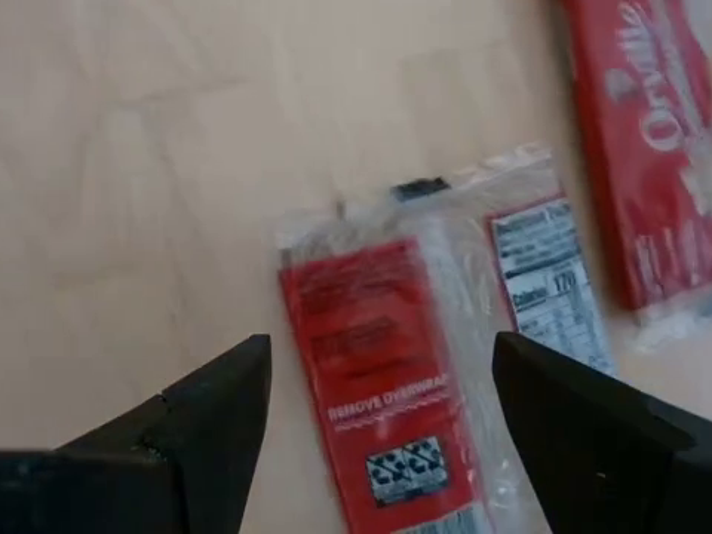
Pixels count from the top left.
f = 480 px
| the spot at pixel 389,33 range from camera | 5.9 inches |
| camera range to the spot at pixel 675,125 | 6.7 inches |
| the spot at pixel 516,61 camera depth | 6.5 inches |
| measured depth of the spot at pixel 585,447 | 2.9 inches |
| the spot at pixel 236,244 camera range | 5.2 inches |
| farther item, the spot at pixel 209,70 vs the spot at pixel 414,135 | the spot at pixel 414,135 |
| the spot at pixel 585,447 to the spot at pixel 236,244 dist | 3.8 inches |
